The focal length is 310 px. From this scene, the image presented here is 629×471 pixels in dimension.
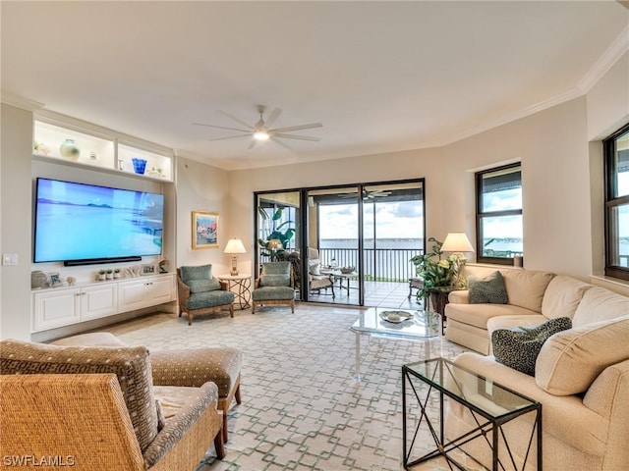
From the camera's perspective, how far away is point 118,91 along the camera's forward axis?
3186 millimetres

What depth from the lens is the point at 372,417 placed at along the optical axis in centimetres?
219

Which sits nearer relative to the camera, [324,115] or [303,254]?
[324,115]

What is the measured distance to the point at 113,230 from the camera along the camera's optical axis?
4473 mm

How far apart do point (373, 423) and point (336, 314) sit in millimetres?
3032

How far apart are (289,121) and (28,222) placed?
3.23 m

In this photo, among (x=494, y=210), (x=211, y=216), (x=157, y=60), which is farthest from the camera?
(x=211, y=216)

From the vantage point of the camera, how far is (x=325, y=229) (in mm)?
6336

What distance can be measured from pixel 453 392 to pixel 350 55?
2573 mm

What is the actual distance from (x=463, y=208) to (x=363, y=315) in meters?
2.50

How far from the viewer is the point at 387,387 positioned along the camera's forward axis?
263 centimetres

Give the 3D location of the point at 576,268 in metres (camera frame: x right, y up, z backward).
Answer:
(2.83, -0.36, -3.31)

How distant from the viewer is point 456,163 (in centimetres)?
472

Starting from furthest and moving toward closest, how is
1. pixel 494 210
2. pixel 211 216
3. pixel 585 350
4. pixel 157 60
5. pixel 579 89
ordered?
pixel 211 216
pixel 494 210
pixel 579 89
pixel 157 60
pixel 585 350

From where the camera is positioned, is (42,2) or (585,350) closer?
(585,350)

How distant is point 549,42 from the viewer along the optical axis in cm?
245

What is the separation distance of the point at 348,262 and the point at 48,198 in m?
5.60

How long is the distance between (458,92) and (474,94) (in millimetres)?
209

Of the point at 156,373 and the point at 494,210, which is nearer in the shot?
the point at 156,373

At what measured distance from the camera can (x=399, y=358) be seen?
325 centimetres

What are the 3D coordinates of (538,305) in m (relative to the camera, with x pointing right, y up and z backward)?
(2.44, -0.77, -3.34)

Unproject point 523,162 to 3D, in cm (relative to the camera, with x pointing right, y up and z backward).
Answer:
(263, 92, -385)

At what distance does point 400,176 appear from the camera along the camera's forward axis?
5.22 meters
